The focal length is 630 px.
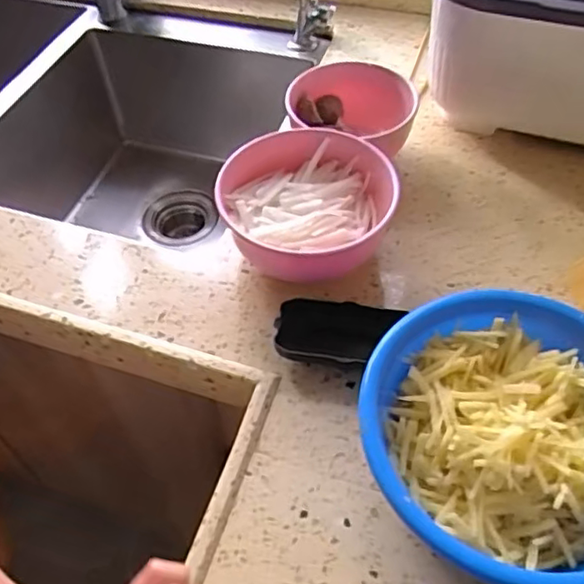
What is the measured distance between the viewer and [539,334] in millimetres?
457

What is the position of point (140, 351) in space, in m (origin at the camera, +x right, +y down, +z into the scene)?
(-0.126, 0.049, 0.520)

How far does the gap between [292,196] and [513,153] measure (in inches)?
9.96

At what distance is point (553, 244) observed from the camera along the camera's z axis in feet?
1.885

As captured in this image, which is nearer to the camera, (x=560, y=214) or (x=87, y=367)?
(x=560, y=214)

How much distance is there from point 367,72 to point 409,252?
20.4cm

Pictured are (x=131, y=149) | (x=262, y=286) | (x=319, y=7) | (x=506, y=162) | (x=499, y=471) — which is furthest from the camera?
(x=131, y=149)

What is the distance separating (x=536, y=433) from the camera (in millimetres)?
406

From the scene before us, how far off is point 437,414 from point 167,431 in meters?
0.397

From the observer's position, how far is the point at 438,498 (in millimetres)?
414

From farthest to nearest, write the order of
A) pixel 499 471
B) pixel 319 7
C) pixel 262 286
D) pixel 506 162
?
pixel 319 7 → pixel 506 162 → pixel 262 286 → pixel 499 471

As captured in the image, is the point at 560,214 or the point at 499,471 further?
the point at 560,214

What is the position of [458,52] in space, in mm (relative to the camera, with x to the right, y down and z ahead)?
(159, -229, 594)

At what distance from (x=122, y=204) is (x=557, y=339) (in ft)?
2.301

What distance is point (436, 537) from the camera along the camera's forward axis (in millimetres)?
359

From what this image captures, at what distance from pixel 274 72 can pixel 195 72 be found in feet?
0.432

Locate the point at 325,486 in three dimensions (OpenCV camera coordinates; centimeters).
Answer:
(2.3, 13.6, 44.7)

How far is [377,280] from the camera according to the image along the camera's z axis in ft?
1.833

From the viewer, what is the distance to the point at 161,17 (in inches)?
34.73

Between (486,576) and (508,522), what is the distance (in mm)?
62

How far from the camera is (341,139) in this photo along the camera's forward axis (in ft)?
1.860

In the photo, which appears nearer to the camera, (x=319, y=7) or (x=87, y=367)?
(x=87, y=367)

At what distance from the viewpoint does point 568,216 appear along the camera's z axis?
595 millimetres
